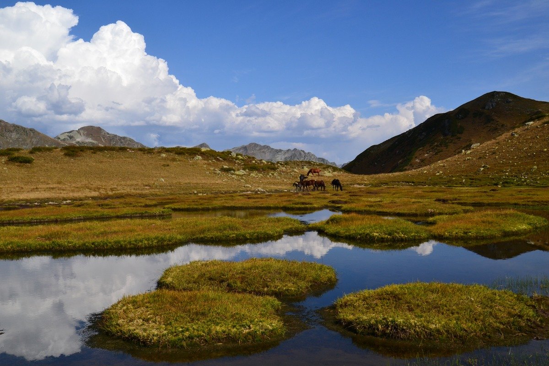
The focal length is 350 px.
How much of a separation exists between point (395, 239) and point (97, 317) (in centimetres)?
2499

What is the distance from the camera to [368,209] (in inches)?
2028

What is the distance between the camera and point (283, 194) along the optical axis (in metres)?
79.5

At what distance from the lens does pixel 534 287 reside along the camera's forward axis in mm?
19141

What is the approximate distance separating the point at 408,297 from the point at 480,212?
101 ft

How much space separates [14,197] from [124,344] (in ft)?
218

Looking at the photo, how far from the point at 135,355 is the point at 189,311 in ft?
9.08

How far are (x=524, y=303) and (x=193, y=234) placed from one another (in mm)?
27654

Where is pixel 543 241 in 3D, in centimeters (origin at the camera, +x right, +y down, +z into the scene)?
(2388, 517, 3097)

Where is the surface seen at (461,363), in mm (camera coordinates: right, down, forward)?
(6383, 6165, 11898)

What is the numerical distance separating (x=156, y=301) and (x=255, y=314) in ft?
16.0

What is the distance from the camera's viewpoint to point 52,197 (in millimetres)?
67000

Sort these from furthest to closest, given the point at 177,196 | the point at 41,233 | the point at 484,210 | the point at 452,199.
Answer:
the point at 177,196, the point at 452,199, the point at 484,210, the point at 41,233

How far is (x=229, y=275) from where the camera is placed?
2070 cm

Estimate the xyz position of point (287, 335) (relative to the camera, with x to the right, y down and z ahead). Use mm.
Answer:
(558, 6292, 14445)

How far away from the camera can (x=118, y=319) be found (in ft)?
50.0

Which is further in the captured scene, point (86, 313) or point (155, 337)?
point (86, 313)

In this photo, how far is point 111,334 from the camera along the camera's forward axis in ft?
48.0

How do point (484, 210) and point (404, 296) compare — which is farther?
point (484, 210)

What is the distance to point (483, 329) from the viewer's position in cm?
1388

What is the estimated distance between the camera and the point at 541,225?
3728cm

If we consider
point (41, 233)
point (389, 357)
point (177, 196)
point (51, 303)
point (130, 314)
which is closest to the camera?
point (389, 357)

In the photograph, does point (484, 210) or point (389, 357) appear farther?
point (484, 210)
